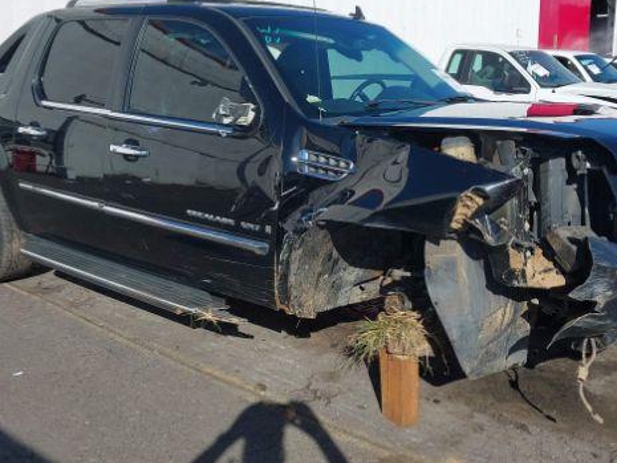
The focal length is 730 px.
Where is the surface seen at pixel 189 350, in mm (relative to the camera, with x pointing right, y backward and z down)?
(-688, -4225, 686)

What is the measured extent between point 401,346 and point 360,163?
2.73ft

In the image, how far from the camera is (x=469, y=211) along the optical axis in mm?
2732

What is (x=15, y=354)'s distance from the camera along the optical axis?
13.7 ft

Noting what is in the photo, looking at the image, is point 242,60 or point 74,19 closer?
point 242,60

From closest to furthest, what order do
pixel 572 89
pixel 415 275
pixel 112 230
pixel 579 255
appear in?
pixel 579 255 → pixel 415 275 → pixel 112 230 → pixel 572 89

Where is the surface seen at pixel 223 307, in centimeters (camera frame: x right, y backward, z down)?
(-43, -373, 39)

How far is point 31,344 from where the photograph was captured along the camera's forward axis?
4.31m

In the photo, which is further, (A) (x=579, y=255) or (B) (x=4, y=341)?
(B) (x=4, y=341)

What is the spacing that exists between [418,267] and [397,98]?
106cm

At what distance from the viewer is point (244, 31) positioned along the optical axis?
3.70 metres

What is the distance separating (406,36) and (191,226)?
15.2 metres

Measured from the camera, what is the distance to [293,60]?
3737 mm

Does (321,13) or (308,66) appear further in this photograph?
(321,13)

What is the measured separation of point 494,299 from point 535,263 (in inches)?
11.2

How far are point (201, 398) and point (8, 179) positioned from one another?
226 centimetres

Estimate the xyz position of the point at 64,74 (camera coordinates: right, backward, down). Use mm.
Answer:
(-1542, -4564, -989)

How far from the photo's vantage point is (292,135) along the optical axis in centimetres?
335

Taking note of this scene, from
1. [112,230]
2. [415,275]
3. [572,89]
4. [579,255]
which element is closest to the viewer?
[579,255]

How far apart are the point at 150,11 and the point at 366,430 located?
2561 millimetres

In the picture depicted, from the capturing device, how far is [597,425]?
341 cm

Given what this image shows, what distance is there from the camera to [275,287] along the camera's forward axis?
343 centimetres

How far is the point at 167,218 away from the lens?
152 inches
